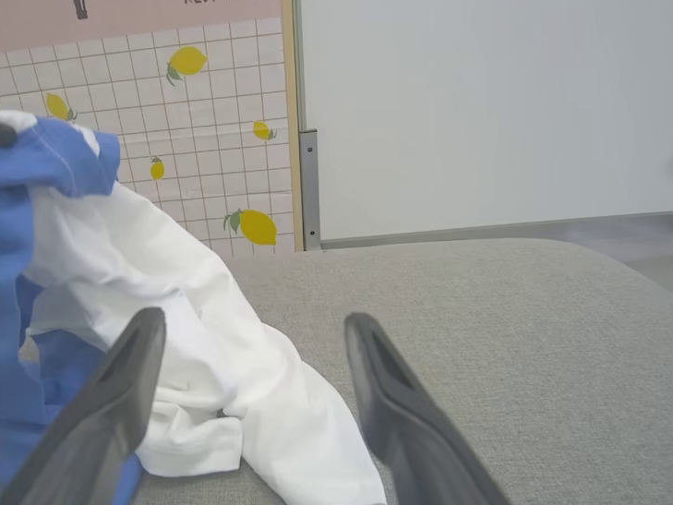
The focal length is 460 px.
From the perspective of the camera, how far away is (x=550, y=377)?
13.64 inches

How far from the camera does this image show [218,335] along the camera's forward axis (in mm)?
295

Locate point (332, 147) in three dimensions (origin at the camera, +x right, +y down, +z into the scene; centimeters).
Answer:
(-1.1, -25.1, 113.4)

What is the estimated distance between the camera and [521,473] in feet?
0.893

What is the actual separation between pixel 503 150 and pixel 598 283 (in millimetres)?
792

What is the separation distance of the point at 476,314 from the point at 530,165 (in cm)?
92.6

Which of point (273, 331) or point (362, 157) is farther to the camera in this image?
point (362, 157)

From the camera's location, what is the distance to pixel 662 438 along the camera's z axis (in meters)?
0.307

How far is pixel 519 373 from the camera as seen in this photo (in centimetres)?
34.7

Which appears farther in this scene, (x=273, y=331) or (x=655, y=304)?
(x=655, y=304)

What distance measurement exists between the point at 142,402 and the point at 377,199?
114.5cm

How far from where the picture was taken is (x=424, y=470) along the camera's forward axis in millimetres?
74

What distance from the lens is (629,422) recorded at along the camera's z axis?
316mm

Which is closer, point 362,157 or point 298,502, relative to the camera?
point 298,502

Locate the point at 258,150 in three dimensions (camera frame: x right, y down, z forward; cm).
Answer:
(-16.1, -21.1, 95.3)

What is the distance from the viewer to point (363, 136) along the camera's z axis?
44.67 inches

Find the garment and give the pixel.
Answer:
[165,264]

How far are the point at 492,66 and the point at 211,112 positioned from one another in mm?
631
